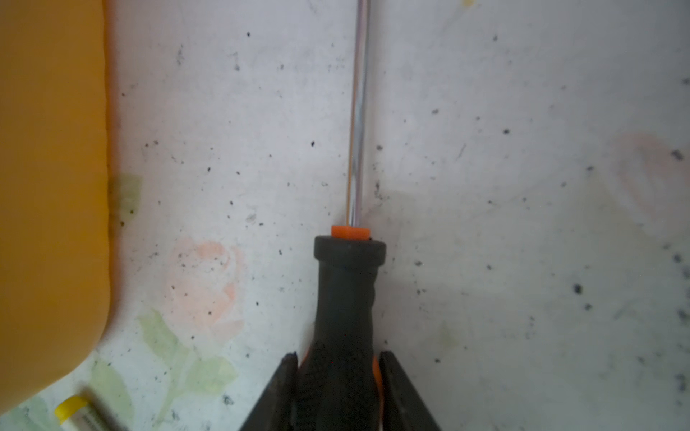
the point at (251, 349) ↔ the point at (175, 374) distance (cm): 4.1
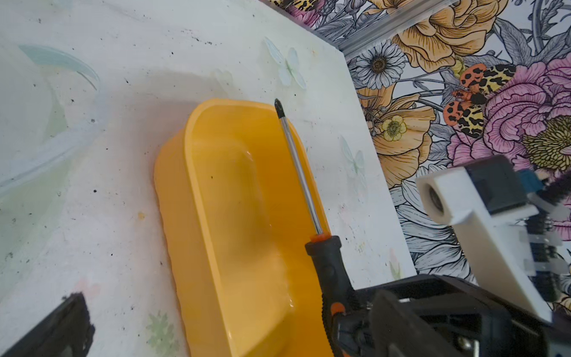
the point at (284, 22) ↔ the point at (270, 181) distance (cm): 35.2
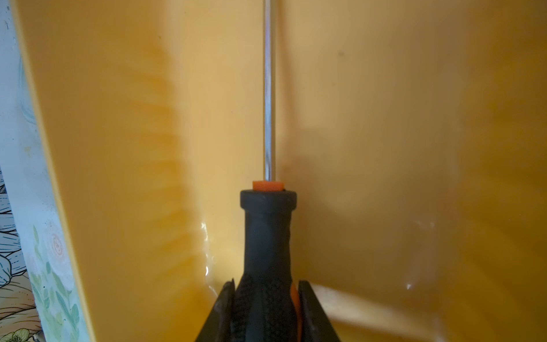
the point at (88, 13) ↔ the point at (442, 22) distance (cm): 15.1
